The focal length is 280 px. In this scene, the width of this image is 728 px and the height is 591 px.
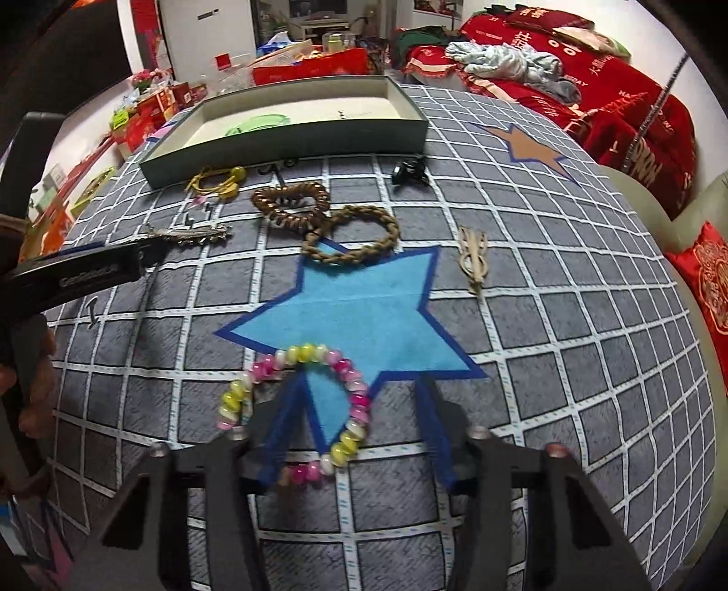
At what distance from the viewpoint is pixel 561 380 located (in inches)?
4.89

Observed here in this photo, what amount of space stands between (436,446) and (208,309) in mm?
138

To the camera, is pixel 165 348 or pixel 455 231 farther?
pixel 455 231

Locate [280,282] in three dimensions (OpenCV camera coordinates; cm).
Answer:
(-4.4, -1.6, 15.6)

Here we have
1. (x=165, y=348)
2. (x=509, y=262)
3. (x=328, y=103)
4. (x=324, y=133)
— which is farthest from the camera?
(x=328, y=103)

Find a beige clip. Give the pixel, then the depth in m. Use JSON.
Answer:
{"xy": [473, 259], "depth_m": 0.162}

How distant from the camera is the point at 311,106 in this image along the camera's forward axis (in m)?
0.30

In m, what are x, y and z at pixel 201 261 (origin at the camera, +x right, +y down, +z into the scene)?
(-0.103, -0.033, 0.165)

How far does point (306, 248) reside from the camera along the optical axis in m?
0.16

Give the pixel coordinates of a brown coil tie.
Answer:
(291,202)

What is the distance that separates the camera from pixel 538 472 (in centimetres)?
6.1

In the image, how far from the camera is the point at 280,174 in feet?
0.70

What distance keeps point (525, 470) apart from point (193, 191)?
0.30 m

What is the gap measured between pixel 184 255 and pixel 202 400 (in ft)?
0.35

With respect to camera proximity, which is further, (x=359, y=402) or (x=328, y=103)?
(x=328, y=103)

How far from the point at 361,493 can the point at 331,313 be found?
90 mm

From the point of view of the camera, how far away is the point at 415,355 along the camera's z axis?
134 mm

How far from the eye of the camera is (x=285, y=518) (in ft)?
0.31

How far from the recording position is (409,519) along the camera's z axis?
0.10m
